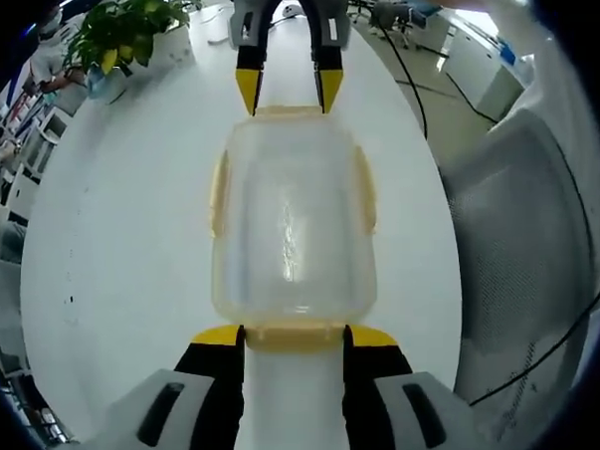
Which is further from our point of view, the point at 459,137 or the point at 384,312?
the point at 459,137

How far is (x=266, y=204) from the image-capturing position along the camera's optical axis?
204 millimetres

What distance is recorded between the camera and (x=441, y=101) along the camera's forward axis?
1363 millimetres

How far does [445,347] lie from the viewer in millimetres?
167

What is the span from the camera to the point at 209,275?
19.9cm

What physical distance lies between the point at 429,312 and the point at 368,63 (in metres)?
0.458

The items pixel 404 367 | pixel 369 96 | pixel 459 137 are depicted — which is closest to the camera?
pixel 404 367

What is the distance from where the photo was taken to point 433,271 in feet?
0.645

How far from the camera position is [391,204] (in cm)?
22.2

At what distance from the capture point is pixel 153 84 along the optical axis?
13.50 inches

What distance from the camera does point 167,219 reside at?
22.0 cm

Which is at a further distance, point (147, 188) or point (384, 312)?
point (147, 188)

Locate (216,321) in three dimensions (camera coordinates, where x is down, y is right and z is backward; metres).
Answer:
(0.096, -0.084, -0.183)

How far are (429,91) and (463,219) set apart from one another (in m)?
2.003

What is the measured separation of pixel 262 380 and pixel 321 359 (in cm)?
6.4

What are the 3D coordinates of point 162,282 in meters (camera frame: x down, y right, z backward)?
(0.064, -0.156, -0.196)

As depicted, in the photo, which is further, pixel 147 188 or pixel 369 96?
pixel 369 96

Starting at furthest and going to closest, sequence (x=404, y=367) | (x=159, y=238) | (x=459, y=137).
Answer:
(x=459, y=137), (x=159, y=238), (x=404, y=367)

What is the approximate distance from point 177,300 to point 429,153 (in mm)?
371

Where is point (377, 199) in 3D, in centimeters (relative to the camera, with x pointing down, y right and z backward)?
(-2.8, 8.7, -22.3)

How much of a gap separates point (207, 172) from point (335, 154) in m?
0.158

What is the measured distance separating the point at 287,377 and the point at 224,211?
183mm

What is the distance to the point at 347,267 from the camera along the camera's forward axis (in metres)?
0.196
